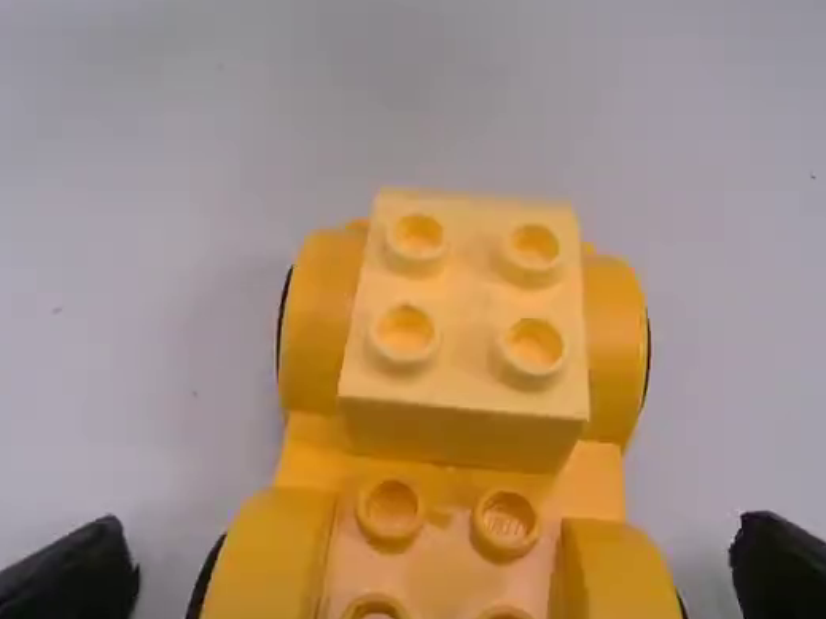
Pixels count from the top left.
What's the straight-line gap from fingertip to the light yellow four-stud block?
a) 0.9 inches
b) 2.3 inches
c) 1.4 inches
c
